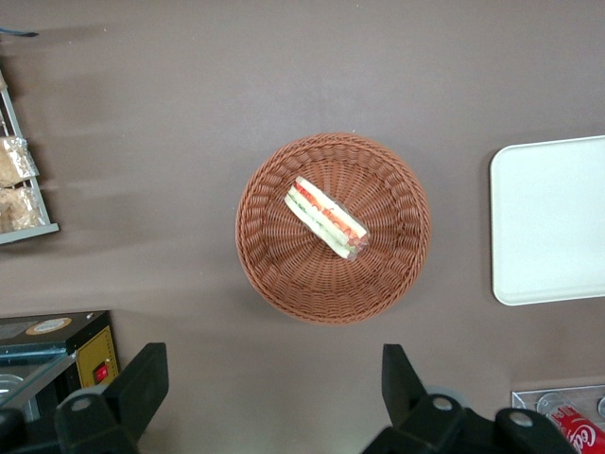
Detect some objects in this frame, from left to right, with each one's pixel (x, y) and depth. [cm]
packaged bread: [17, 165]; 55.8 cm
packaged bread: [24, 211]; 57.3 cm
brown wicker basket: [289, 267]; 60.9 cm
wrapped sandwich: [322, 215]; 51.5 cm
white tray: [548, 198]; 59.2 cm
red soda can: [583, 435]; 57.2 cm

